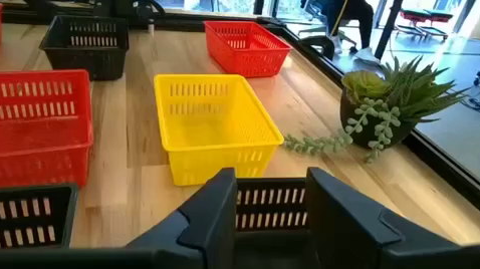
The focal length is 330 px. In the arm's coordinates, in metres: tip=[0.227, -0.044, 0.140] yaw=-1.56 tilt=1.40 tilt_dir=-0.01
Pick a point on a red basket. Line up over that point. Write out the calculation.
Red basket: pixel (11, 140)
Spot straight below the gripper: below the picture
Error right in the picture ≈ -0.241 m
Error up in the picture ≈ 0.204 m
Picture right, in the arm's axes = (cos(yaw), sin(yaw)) = (cos(-1.56), sin(-1.56)) = (0.011, -1.000)
Picture up, in the arm's axes = (-sin(yaw), cos(yaw)) = (1.000, 0.011)
Move = error right × picture right + error up × picture up = -0.241 × (0.011, -1.000) + 0.204 × (1.000, 0.011) = (0.201, 0.243) m
Target = tip + move = (0.227, -0.044) + (0.201, 0.243) = (0.428, 0.199) m
Length of the move = √(0.201² + 0.243²) = 0.315 m
Lined up before the move (within 0.02 m)? 0.315 ≥ 0.02, so no
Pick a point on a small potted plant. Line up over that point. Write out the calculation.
Small potted plant: pixel (389, 103)
Spot straight below the gripper: below the picture
Error right in the picture ≈ 0.175 m
Error up in the picture ≈ 0.266 m
Picture right, in the arm's axes = (cos(yaw), sin(yaw)) = (cos(-1.56), sin(-1.56)) = (0.011, -1.000)
Picture up, in the arm's axes = (-sin(yaw), cos(yaw)) = (1.000, 0.011)
Move = error right × picture right + error up × picture up = 0.175 × (0.011, -1.000) + 0.266 × (1.000, 0.011) = (0.268, -0.172) m
Target = tip + move = (0.227, -0.044) + (0.268, -0.172) = (0.495, -0.216) m
Length of the move = √(0.268² + (-0.172)²) = 0.318 m
Lined up before the move (within 0.02 m)? 0.318 ≥ 0.02, so no
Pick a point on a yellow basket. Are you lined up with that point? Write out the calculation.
Yellow basket: pixel (219, 130)
Spot straight below the gripper: below the picture
Error right in the picture ≈ -0.022 m
Error up in the picture ≈ 0.273 m
Picture right, in the arm's axes = (cos(yaw), sin(yaw)) = (cos(-1.56), sin(-1.56)) = (0.011, -1.000)
Picture up, in the arm's axes = (-sin(yaw), cos(yaw)) = (1.000, 0.011)
Move = error right × picture right + error up × picture up = -0.022 × (0.011, -1.000) + 0.273 × (1.000, 0.011) = (0.273, 0.025) m
Target = tip + move = (0.227, -0.044) + (0.273, 0.025) = (0.500, -0.019) m
Length of the move = √(0.273² + 0.025²) = 0.274 m
Lined up (within 0.02 m)? 0.274 ≥ 0.02, so no
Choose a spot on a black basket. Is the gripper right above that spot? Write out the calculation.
Black basket: pixel (91, 49)
Spot straight below the gripper: below the picture
Error right in the picture ≈ -0.213 m
Error up in the picture ≈ 0.358 m
Picture right, in the arm's axes = (cos(yaw), sin(yaw)) = (cos(-1.56), sin(-1.56)) = (0.011, -1.000)
Picture up, in the arm's axes = (-sin(yaw), cos(yaw)) = (1.000, 0.011)
Move = error right × picture right + error up × picture up = -0.213 × (0.011, -1.000) + 0.358 × (1.000, 0.011) = (0.356, 0.217) m
Target = tip + move = (0.227, -0.044) + (0.356, 0.217) = (0.583, 0.173) m
Length of the move = √(0.356² + 0.217²) = 0.417 m
Lined up (within 0.02 m)? 0.417 ≥ 0.02, so no
